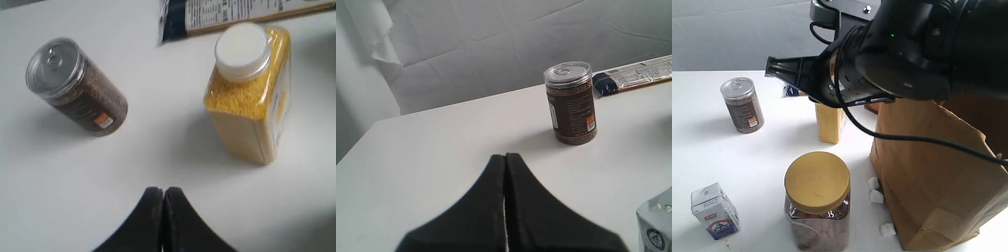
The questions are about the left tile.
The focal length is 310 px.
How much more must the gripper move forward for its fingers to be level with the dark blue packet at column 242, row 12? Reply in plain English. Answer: 35.1 centimetres or so.
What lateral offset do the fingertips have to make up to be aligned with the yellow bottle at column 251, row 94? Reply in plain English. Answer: Roughly 7.5 centimetres to the right.
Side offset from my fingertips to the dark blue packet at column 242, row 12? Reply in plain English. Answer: 11.4 centimetres to the right, roughly.
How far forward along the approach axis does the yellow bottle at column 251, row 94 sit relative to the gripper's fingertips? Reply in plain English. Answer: Something like 14.6 centimetres.
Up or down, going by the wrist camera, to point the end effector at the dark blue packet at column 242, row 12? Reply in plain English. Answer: Up, in the camera frame.
